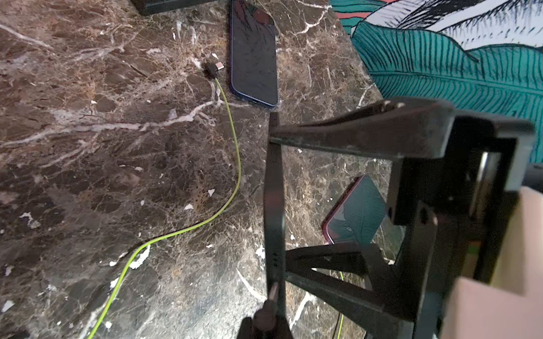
Is it the surface at (345, 176) or the surface at (363, 92) that's farther from the camera?

the surface at (363, 92)

Is it the surface at (252, 122) or the surface at (529, 59) that's farther from the camera?

the surface at (529, 59)

Is it the surface at (138, 249) or the surface at (398, 10) that's farther from the camera?

the surface at (398, 10)

Let me know the depth of the surface at (271, 88).

356 mm

